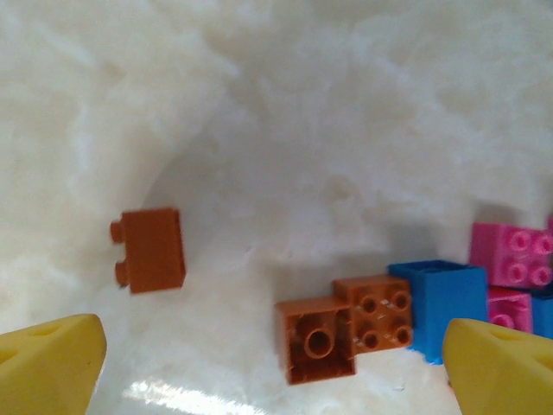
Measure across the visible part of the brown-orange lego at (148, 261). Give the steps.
Actual size ≈ 3.0 cm
Endpoints: (143, 210), (152, 290)
Size in pixels = √((152 - 143)² + (290 - 210)²) = 81 px
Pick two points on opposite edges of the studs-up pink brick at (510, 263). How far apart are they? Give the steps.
Actual size ≈ 3.0 cm
Endpoints: (509, 286), (514, 226)
Size in pixels = √((514 - 509)² + (286 - 226)²) = 60 px
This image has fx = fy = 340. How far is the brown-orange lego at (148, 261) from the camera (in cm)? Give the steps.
Distance from the camera = focal length × actual size / size in pixels = 340 × 3.0 / 81 = 12.6 cm
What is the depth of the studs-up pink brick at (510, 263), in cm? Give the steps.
Distance from the camera = focal length × actual size / size in pixels = 340 × 3.0 / 60 = 17.0 cm
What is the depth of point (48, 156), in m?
0.149
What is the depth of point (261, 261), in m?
0.167
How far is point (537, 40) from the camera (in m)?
0.201
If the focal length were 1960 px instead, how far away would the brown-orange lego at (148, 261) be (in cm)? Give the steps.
Distance from the camera = focal length × actual size / size in pixels = 1960 × 3.0 / 81 = 72.6 cm
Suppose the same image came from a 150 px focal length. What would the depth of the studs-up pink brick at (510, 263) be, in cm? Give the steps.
Distance from the camera = focal length × actual size / size in pixels = 150 × 3.0 / 60 = 7.5 cm
